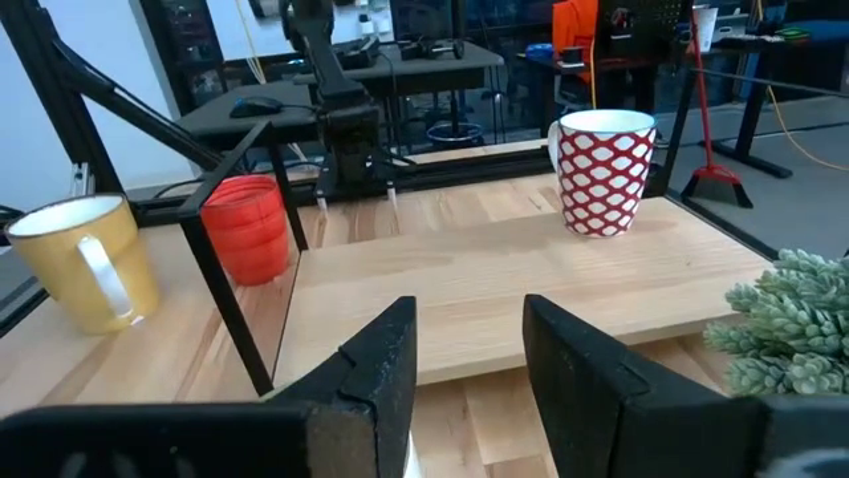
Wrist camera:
Q: Would you say the yellow mug at x=74, y=239 is left or right of the gripper? Reply in plain English.
A: To center on the yellow mug at x=74, y=239, the arm must translate left.
Q: Still short of the yellow mug at x=74, y=239 after the jaws advance 50 centimetres straight ahead?
A: Nope.
